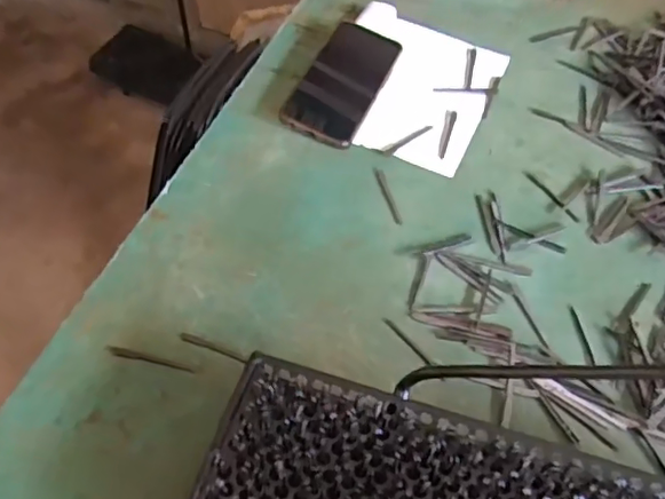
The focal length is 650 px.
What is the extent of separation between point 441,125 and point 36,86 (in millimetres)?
1232

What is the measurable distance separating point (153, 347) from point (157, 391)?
3.7 cm

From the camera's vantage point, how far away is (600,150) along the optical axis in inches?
25.68

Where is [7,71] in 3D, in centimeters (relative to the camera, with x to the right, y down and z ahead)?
(-78.1, -42.8, 156.5)

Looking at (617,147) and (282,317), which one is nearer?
(282,317)

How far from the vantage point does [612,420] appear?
48.5 centimetres

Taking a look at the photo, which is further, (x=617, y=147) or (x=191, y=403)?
(x=617, y=147)

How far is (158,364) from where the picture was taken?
1.611 feet

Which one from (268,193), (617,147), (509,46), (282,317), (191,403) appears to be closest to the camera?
(191,403)

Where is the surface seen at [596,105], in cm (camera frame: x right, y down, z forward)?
(28.1, -15.3, 69.4)

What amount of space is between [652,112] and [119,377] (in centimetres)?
56.9

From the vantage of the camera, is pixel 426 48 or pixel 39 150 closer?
pixel 426 48

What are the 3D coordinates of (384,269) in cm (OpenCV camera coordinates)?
(4.4, 1.7, 55.1)

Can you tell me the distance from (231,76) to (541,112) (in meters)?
0.328

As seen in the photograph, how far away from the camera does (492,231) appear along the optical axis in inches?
23.03

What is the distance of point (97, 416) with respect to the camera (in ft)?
1.524

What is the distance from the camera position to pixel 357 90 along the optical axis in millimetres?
670

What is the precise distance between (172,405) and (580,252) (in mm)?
366

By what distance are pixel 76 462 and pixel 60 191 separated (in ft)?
3.456

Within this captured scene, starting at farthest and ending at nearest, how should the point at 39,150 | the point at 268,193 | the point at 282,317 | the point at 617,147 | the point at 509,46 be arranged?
the point at 39,150 > the point at 509,46 > the point at 617,147 > the point at 268,193 > the point at 282,317

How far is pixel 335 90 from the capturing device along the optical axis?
0.664 meters

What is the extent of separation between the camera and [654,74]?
27.28 inches

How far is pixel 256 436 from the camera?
0.381 meters
